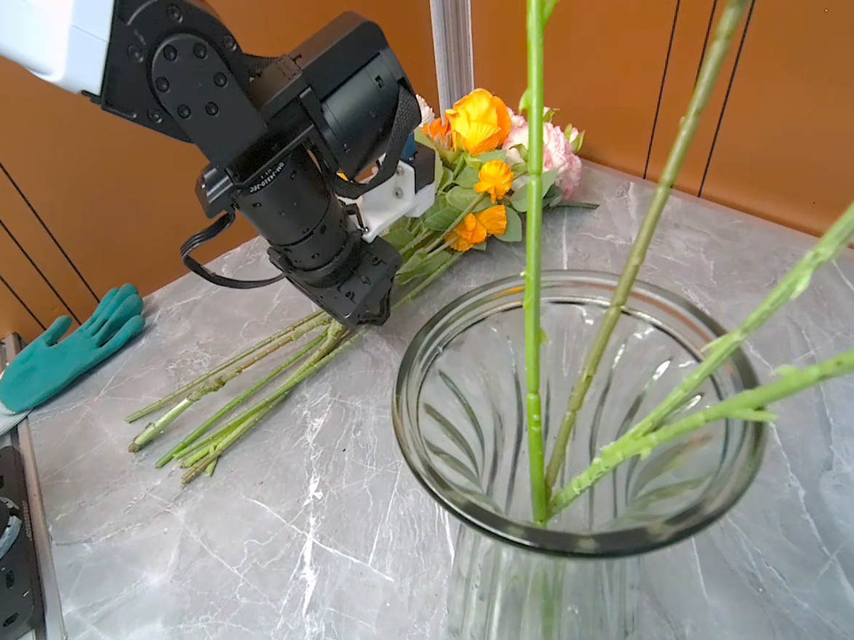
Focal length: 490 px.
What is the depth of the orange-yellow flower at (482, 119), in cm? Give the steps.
Real size ~ 6.2 cm
Opposite edges: (452, 130), (509, 111)
Apparent size = sqrt((509 - 452)**2 + (130 - 111)**2) = 60 px
Distance from the camera = focal length * real size / apparent size = 490 * 6.2 / 60 = 50.6 cm
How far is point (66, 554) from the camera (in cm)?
39.9
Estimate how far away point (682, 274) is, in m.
0.482
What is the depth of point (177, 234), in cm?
68.6
